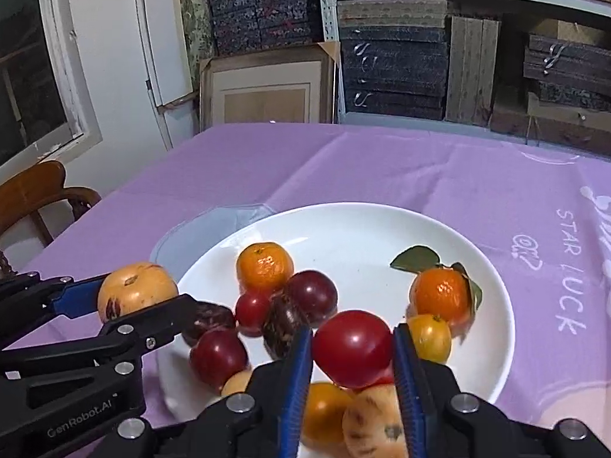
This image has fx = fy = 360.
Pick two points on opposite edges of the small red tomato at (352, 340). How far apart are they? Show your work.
Real size ≈ 2.7 cm
Endpoints: (352, 310), (352, 389)
Apparent size = 389 − 310 = 79 px
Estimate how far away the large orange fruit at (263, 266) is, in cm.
29.1
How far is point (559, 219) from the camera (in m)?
0.364
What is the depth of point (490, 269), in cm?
26.0
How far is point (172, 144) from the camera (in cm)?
140.9
